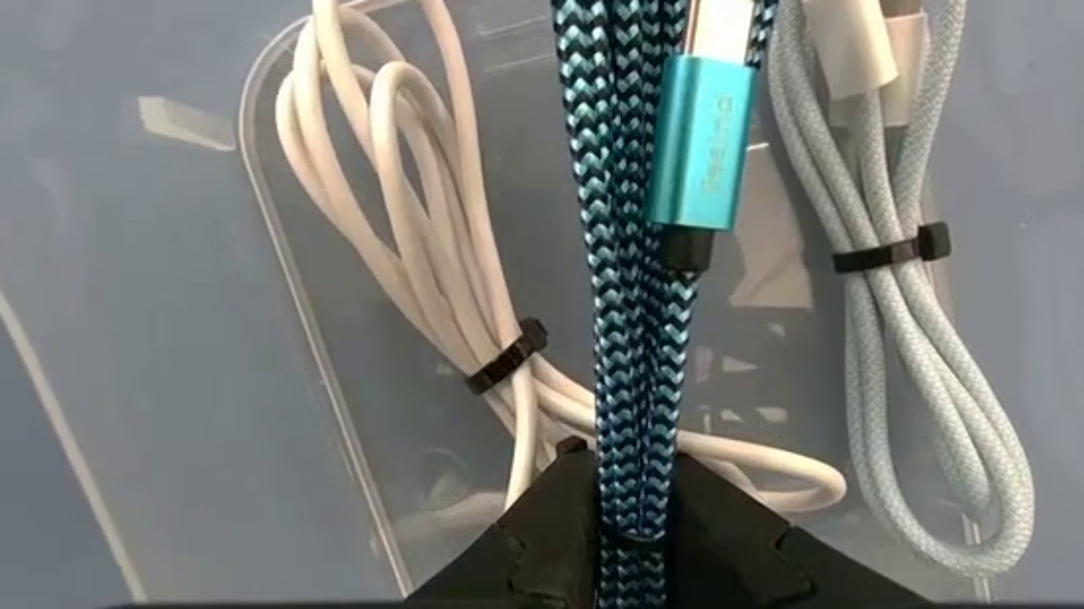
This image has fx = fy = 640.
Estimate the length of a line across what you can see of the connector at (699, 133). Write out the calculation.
Actual span ≈ 1.1 cm
Opposite edges: (656, 127), (747, 140)
Span in the image = √((747 − 656)² + (140 − 127)²) = 92 px
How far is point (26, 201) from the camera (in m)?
0.133
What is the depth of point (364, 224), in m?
0.109
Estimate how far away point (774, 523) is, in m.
0.075
